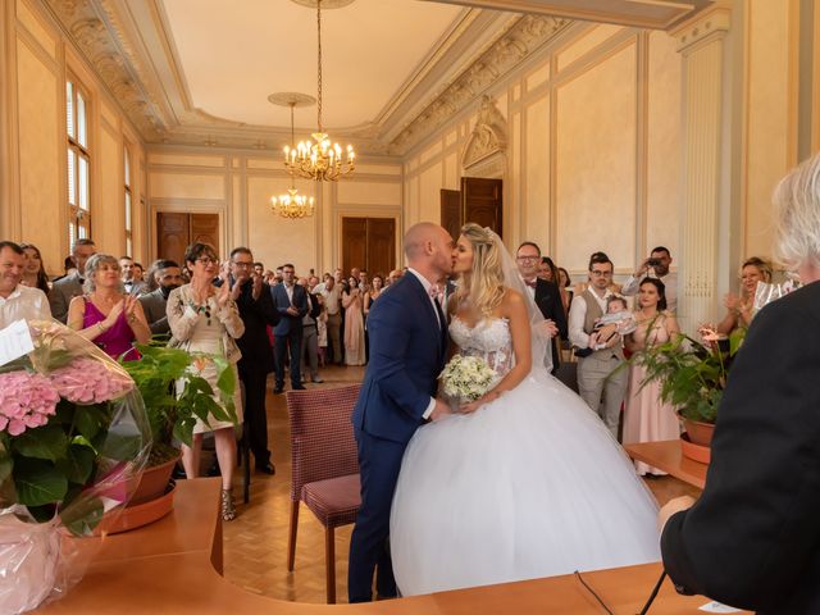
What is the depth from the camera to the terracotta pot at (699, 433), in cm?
207.6
